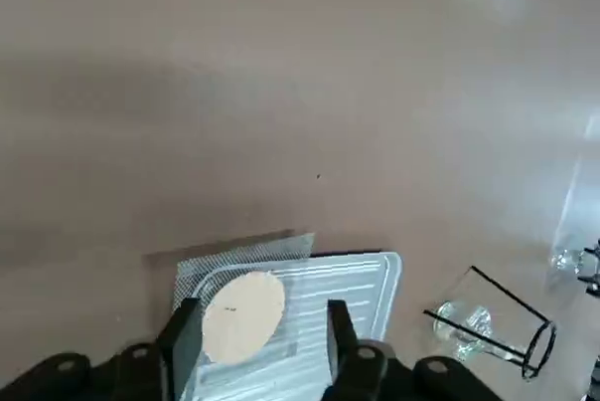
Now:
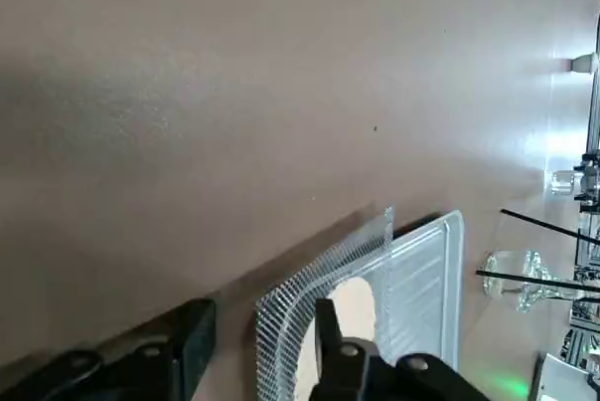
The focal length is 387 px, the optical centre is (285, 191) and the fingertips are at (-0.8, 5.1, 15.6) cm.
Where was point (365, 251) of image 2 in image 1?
[281, 258]
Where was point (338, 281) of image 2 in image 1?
[249, 270]
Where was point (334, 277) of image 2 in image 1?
[246, 268]
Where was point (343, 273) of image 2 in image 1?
[255, 267]
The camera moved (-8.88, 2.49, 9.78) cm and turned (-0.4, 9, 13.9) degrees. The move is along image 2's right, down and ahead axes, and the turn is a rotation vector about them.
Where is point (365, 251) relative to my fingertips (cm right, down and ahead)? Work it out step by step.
Same point in image 1: (281, 258)
Lens distortion: small
Corrected for the turn = (281, 258) rotated by (0.4, -9, -13.9) degrees = (236, 262)
Shift in x = 236 - 365 = -129 px
Pixels from centre = 236 - 285 = -49 px
Depth = (focal length * move right - pixels from centre * move ahead) / shift = (387 * (-8.88) - (-49) * 9.78) / (-129) = (-3436.56 - (-479.22)) / (-129) = -2957.34 / (-129) = 22.9 cm
Right of the camera = (x - centre x) * depth / focal length = (365 - 285) * 22.9 / 387 = 4.7 cm
Down from the camera = (y - centre y) * depth / focal length = (251 - 191) * 22.9 / 387 = 3.6 cm
From the fingertips = (right, down, depth) - fingertips = (4.7, 3.6, 22.9) - (-0.8, 5.1, 15.6) = (5.5, -1.5, 7.3) cm
Between the fingers? no
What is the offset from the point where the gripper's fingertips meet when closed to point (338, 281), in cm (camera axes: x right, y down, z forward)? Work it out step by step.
Same point in image 1: (249, 270)
Lens distortion: small
Corrected for the turn = (249, 270) rotated by (0.4, -9, -13.9) degrees = (207, 283)
Shift in x = 207 - 338 = -131 px
Pixels from centre = 207 - 285 = -78 px
Depth = (focal length * move right - pixels from centre * move ahead) / shift = (387 * (-8.88) - (-78) * 9.78) / (-131) = (-3436.56 - (-762.84)) / (-131) = -2673.72 / (-131) = 20.4 cm
Right of the camera = (x - centre x) * depth / focal length = (338 - 285) * 20.4 / 387 = 2.8 cm
Down from the camera = (y - centre y) * depth / focal length = (281 - 191) * 20.4 / 387 = 4.7 cm
From the fingertips = (right, down, depth) - fingertips = (2.8, 4.7, 20.4) - (-0.8, 5.1, 15.6) = (3.6, -0.4, 4.8) cm
Between the fingers? no
